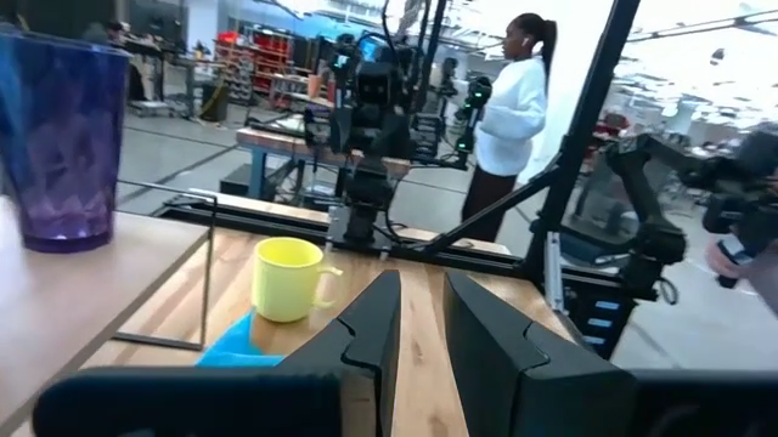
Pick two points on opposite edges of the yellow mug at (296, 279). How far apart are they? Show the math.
Actual size ≈ 11.2 cm
Endpoints: (293, 321), (300, 239)
Size in the image = √((300 − 293)² + (321 − 239)²) = 82 px
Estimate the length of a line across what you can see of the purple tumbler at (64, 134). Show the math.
Actual size ≈ 15.8 cm
Endpoints: (64, 40), (64, 251)
Size in the image = 251 − 40 = 211 px
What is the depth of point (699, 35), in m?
4.126
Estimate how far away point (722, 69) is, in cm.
407.2
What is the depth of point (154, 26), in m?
5.004
